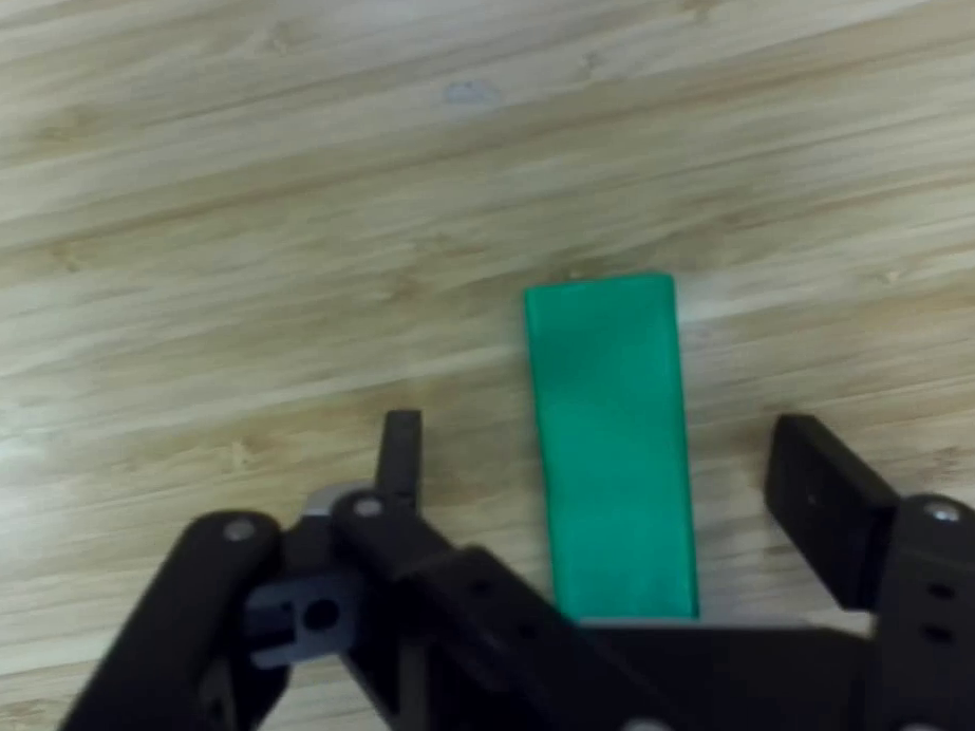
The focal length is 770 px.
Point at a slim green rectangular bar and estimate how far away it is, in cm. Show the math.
Pixel: (614, 450)
Edges: (539, 457), (687, 445)
Size in pixels = √((687 − 539)² + (457 − 445)²) = 148 px
Actual size ≈ 2.8 cm
Distance from the camera = focal length × actual size / size in pixels = 770 × 2.8 / 148 = 14.6 cm
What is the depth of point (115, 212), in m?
0.168
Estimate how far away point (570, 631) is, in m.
0.086
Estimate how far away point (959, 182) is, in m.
0.158
